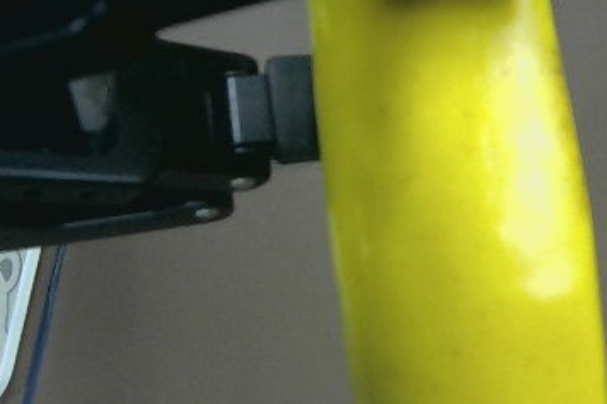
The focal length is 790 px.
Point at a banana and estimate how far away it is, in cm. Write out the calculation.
Location: (459, 208)
Edges: (335, 258), (591, 229)
Size in pixels = sqrt((591 - 335)^2 + (258 - 229)^2) = 258 px
True size: about 3.9 cm
Distance from the camera = focal length * true size / size in pixels = 790 * 3.9 / 258 = 11.9 cm
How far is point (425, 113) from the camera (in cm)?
11.3
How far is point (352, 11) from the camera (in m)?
0.120
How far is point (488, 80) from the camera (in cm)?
11.5
